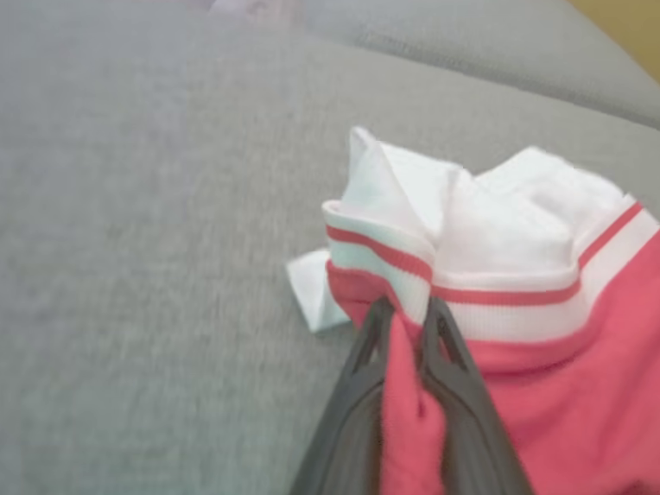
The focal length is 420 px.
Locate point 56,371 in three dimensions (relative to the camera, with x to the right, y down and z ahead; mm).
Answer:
(-61, 28, 104)

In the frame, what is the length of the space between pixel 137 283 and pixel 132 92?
0.322 ft

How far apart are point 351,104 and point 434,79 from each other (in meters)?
0.10

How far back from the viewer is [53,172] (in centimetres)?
14.5

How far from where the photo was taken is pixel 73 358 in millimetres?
106

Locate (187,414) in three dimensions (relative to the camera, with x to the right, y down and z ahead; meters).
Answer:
(-0.033, 0.039, 0.102)

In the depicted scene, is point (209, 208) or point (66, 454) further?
point (209, 208)

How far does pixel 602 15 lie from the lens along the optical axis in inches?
31.83

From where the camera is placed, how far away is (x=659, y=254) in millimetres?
126

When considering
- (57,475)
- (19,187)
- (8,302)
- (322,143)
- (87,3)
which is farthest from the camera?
(87,3)

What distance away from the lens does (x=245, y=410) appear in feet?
0.34

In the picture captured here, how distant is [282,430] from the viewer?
10.3 cm

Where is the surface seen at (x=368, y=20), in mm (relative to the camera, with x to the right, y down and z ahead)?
(44, -251, 479)

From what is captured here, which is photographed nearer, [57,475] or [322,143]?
[57,475]

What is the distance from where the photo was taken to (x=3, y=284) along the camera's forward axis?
11.6cm

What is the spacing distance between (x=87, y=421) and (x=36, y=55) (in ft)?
0.53

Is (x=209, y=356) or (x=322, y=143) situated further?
(x=322, y=143)

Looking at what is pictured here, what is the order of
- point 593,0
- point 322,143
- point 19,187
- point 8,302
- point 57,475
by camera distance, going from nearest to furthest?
1. point 57,475
2. point 8,302
3. point 19,187
4. point 322,143
5. point 593,0

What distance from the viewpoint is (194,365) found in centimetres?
11.0

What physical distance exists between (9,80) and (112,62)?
4.0 cm

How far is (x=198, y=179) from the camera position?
15.6cm

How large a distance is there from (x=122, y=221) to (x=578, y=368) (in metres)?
0.14
